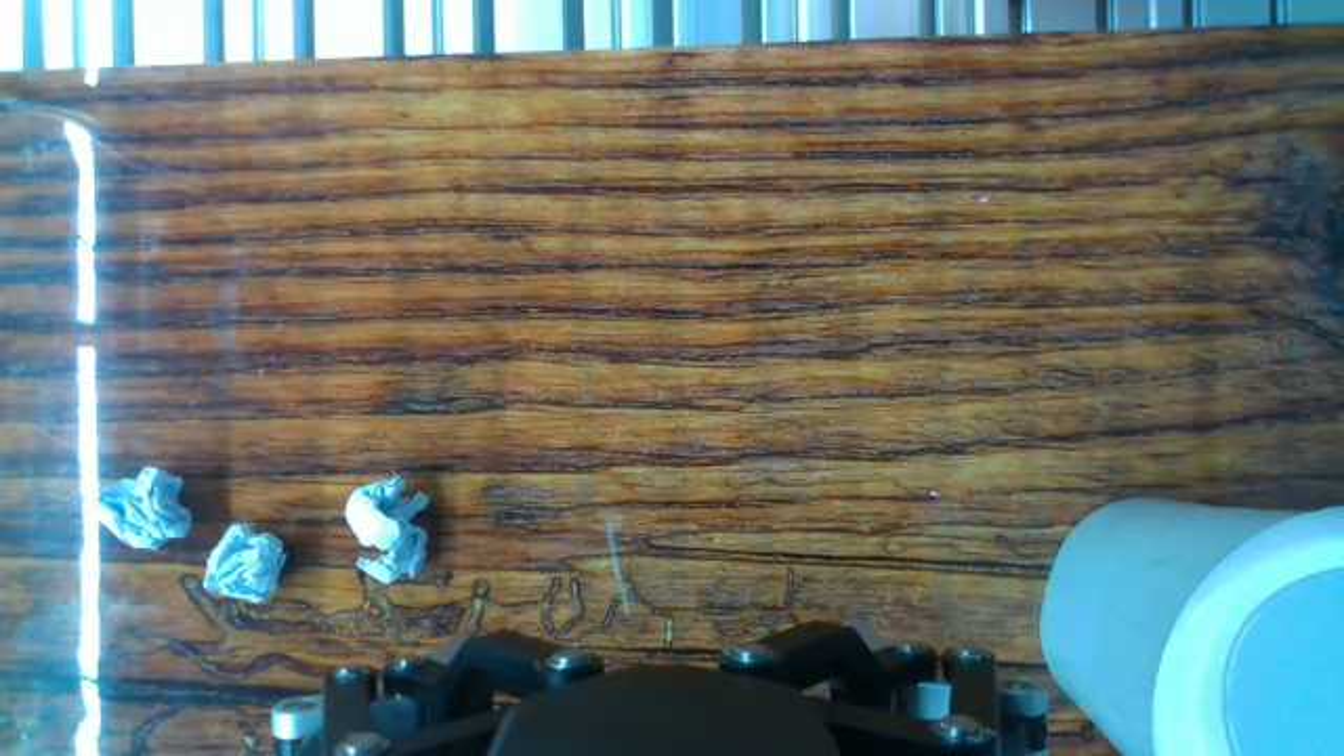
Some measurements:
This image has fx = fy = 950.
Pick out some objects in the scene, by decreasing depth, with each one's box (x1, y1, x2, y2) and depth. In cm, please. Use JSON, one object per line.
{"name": "crumpled paper ball", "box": [344, 477, 428, 584], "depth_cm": 40.7}
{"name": "crumpled paper ball", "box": [204, 523, 286, 603], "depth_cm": 40.1}
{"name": "crumpled paper ball", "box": [97, 466, 191, 550], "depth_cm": 39.8}
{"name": "white cylindrical container", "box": [1042, 500, 1344, 756], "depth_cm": 29.6}

